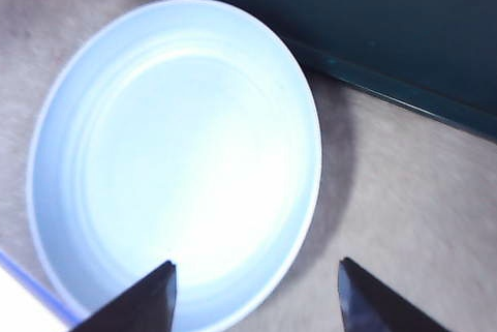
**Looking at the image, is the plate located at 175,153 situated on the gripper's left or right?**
Left.

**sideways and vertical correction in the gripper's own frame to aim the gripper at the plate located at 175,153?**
5.2 cm left, then 3.1 cm down.

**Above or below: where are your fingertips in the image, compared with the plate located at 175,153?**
Below.

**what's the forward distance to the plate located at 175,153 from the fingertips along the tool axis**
17.5 cm.

